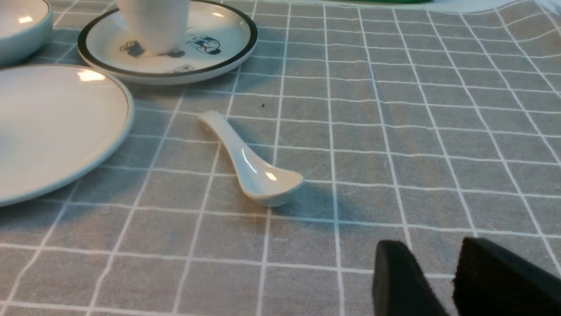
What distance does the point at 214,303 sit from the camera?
23.5 centimetres

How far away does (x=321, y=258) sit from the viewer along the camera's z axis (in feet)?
0.857

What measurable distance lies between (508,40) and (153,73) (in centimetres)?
43.6

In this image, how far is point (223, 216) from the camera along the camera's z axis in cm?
28.3

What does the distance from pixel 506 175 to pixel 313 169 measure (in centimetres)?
15.9

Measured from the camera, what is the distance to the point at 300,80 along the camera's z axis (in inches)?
16.62

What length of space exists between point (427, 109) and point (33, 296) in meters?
0.353

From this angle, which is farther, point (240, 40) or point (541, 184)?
point (240, 40)

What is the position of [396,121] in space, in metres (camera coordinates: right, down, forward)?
(0.102, -0.041, 0.376)

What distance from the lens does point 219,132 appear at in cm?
32.6

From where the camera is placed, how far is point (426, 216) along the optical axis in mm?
292

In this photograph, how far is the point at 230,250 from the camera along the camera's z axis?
0.859 ft

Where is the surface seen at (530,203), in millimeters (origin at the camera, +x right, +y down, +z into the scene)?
(186, 29, 306)

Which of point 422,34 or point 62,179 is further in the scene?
point 422,34

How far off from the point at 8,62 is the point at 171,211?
26.7 cm

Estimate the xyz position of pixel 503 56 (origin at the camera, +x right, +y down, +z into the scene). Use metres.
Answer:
(0.257, -0.130, 0.478)

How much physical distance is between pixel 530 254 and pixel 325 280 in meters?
0.143

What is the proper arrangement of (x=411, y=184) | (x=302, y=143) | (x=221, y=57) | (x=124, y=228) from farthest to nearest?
(x=221, y=57), (x=302, y=143), (x=411, y=184), (x=124, y=228)

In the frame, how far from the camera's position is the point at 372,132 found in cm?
36.1

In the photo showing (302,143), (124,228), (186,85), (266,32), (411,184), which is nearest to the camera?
(124,228)

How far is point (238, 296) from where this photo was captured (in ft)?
0.783

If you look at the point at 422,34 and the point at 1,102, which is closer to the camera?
the point at 1,102

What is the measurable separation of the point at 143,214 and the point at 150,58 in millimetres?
216
